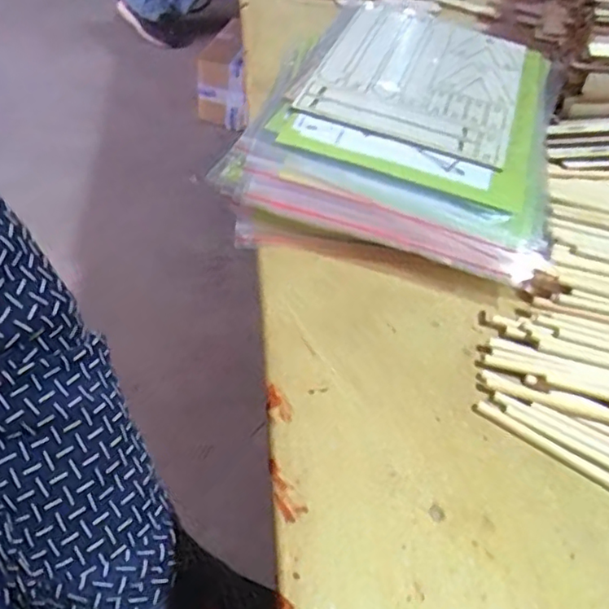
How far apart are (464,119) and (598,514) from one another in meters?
0.24

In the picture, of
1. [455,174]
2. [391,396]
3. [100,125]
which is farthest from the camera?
[100,125]

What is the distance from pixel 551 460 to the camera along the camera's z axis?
274mm

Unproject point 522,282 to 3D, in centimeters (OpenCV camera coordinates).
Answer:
(11.6, -1.2, 32.1)

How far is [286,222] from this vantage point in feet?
1.11

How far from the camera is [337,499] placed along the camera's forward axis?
0.24m

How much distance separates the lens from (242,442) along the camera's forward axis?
4.830ft

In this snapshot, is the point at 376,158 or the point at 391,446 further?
the point at 376,158

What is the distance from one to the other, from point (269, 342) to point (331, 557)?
0.11 m

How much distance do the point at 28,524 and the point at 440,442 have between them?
207 mm

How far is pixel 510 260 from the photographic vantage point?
316mm

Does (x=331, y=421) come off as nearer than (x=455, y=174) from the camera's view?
Yes

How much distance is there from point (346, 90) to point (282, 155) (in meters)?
0.07

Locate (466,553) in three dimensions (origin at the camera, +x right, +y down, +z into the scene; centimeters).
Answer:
(6.5, 10.0, 23.9)

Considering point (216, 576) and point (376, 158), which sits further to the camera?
point (216, 576)

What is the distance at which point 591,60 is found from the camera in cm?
45.0

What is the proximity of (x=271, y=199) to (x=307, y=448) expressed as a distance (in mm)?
143

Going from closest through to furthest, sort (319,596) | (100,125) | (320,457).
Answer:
(319,596) → (320,457) → (100,125)

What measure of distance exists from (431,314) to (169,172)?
4.681 ft

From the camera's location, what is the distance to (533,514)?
0.836 ft

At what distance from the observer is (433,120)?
0.37 meters

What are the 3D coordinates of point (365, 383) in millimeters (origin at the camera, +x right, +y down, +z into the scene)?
(29, 38, 289)

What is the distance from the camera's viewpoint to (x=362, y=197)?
1.098ft
